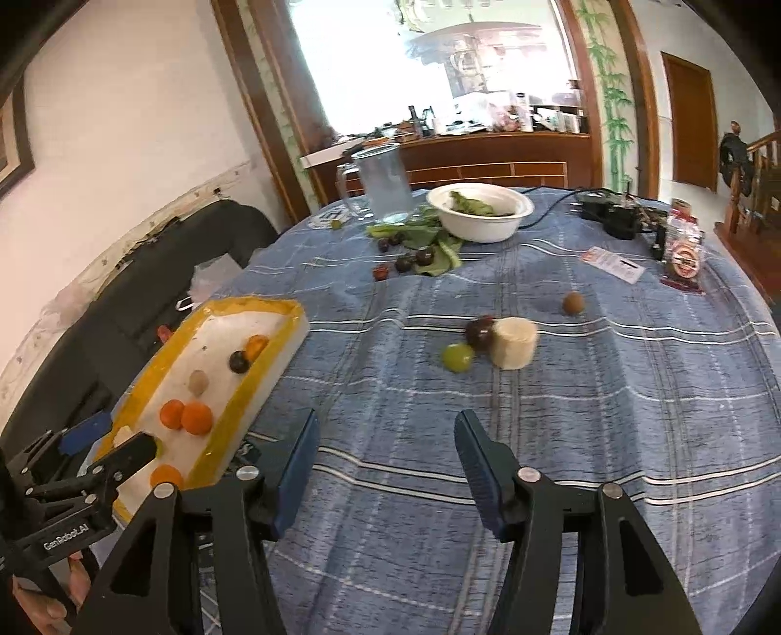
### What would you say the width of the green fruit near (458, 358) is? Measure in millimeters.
26 mm.

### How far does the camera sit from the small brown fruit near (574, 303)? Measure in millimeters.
245 mm.

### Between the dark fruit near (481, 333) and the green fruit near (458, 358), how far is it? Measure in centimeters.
2.7 cm.

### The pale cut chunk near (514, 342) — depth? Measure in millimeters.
217 mm.

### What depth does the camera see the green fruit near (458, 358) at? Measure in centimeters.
23.5 cm.

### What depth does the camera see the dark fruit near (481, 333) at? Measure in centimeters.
22.9 cm.

